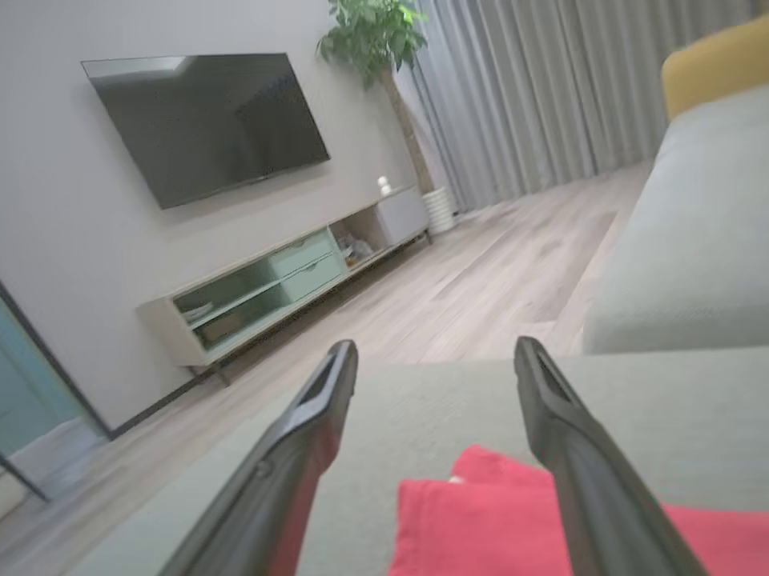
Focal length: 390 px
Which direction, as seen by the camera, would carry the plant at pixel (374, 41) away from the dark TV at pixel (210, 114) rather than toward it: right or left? right
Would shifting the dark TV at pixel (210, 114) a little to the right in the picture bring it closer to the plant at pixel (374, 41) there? yes
